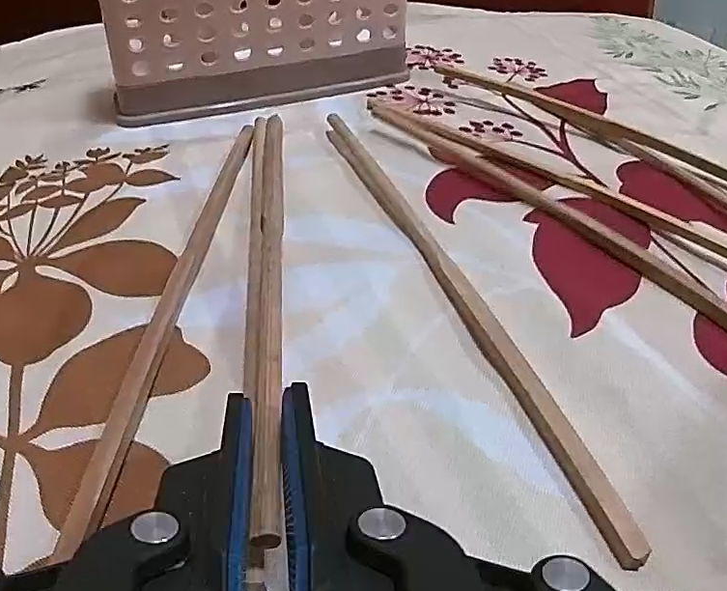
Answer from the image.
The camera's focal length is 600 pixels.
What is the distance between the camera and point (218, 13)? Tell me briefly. Close to 28.3 centimeters.
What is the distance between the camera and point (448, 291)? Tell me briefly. Close to 20.0 centimeters.
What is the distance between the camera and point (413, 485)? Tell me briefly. Close to 14.5 centimeters.
